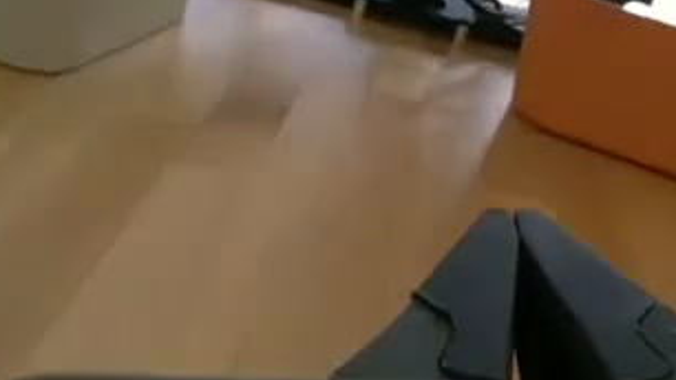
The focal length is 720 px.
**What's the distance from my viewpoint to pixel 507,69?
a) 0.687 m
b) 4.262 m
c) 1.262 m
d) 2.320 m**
a

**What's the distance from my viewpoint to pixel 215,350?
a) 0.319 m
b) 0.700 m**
a

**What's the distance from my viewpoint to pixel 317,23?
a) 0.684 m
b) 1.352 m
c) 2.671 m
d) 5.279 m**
a

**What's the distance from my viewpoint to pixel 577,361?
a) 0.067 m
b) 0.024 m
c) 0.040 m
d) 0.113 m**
a

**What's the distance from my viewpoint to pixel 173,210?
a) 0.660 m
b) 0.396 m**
b

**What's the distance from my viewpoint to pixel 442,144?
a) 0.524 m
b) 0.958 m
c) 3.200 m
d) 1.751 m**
a

